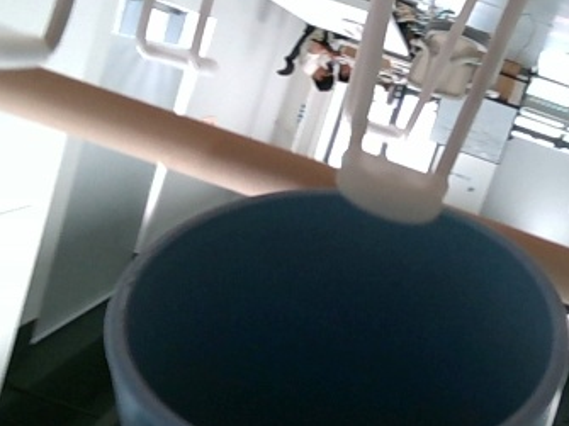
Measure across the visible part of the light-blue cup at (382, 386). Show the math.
Actual span: about 6.1 cm
Edge pixels: (114, 386), (561, 386)
Apparent span = 561 - 114 = 447 px
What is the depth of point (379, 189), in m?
0.116
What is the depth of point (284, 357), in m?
0.138
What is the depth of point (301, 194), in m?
0.125
